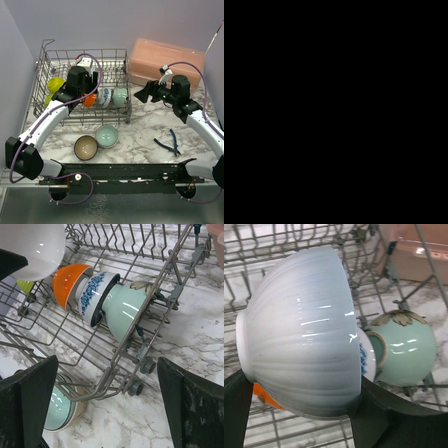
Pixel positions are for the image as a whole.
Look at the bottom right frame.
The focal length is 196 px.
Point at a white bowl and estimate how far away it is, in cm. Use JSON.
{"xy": [301, 333], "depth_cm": 10.0}
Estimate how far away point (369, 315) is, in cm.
40.3
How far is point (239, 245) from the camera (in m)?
0.431
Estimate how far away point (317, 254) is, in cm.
11.4
